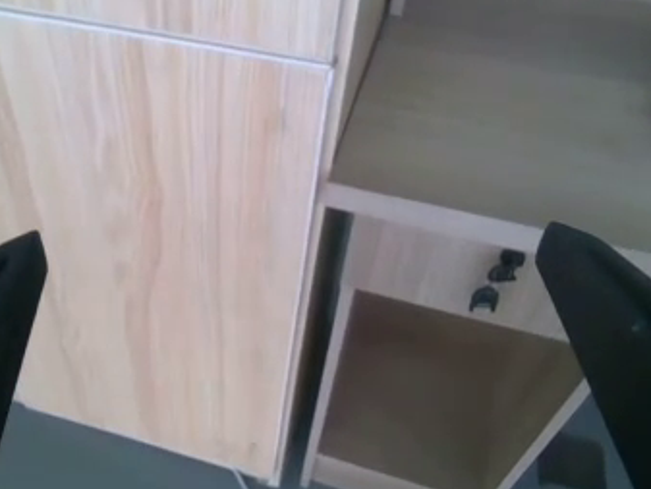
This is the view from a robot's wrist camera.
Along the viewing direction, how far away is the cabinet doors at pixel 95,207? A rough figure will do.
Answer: 63 cm
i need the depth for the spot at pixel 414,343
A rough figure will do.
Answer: 112 cm
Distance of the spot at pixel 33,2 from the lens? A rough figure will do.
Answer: 48 cm
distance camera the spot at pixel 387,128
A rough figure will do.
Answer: 62 cm
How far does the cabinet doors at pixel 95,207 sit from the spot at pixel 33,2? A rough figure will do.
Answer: 21 cm
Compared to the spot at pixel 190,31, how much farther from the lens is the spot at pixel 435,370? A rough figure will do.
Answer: 61 cm
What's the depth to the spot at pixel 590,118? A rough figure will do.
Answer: 66 cm
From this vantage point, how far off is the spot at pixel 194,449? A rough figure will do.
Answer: 95 cm
